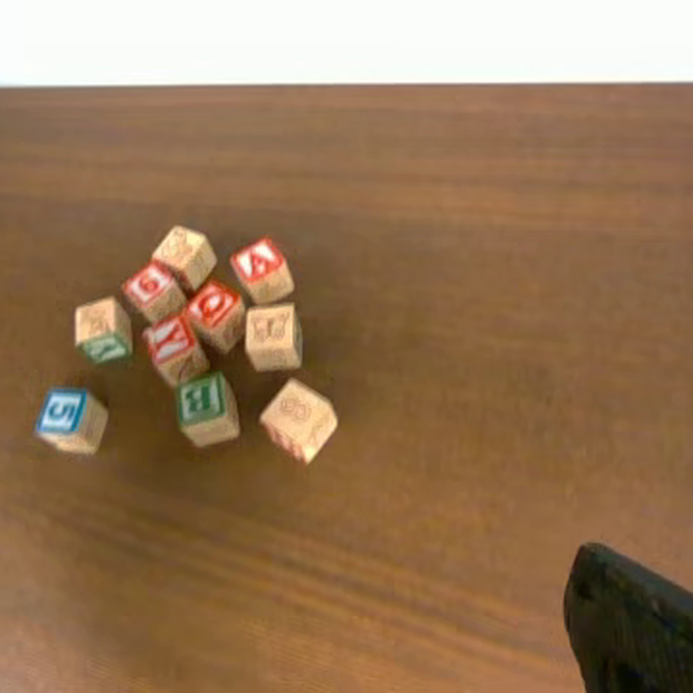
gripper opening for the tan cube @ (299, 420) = 4cm
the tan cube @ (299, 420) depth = 36cm
